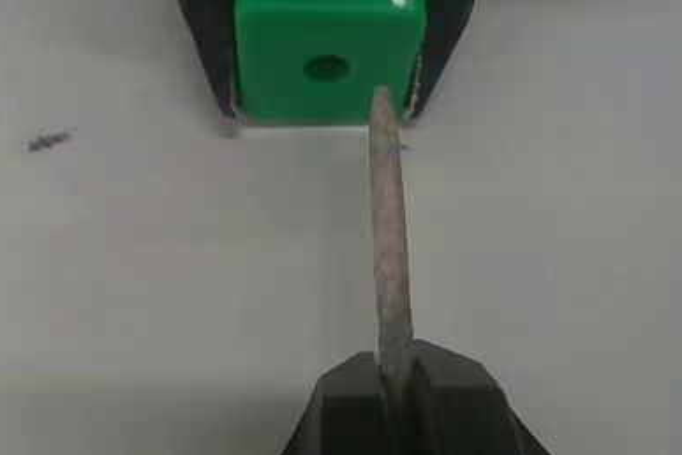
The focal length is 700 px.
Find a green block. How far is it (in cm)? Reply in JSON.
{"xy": [328, 13], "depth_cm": 9.9}
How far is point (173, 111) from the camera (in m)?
0.123
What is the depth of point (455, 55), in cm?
12.6
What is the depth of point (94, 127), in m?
0.122
